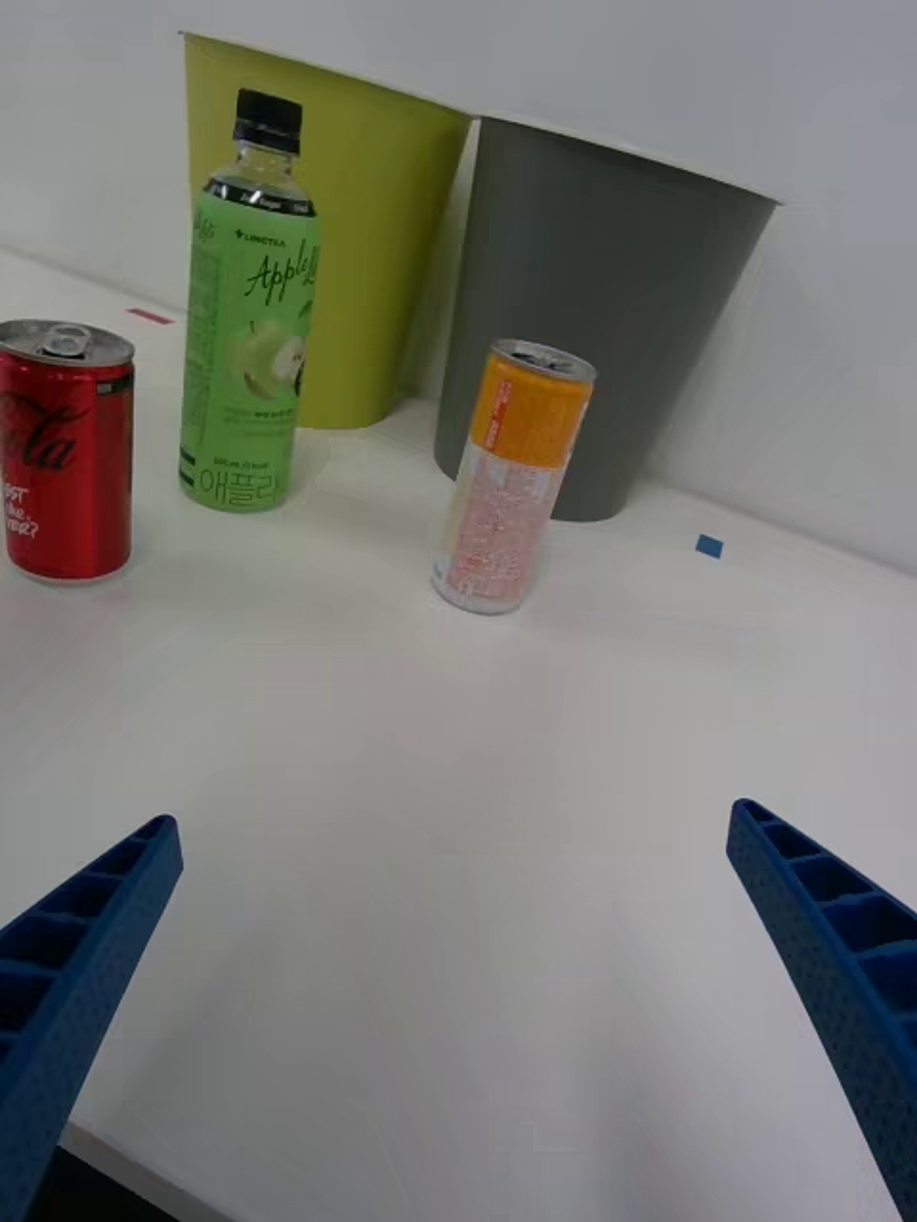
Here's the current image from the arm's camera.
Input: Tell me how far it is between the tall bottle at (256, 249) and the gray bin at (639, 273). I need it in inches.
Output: 8.6 inches
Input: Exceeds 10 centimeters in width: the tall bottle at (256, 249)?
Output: no
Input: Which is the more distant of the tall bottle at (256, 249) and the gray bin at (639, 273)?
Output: the gray bin
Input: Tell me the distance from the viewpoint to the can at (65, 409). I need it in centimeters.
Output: 29.2 centimeters
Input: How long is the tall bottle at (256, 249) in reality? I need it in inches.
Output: 8.1 inches
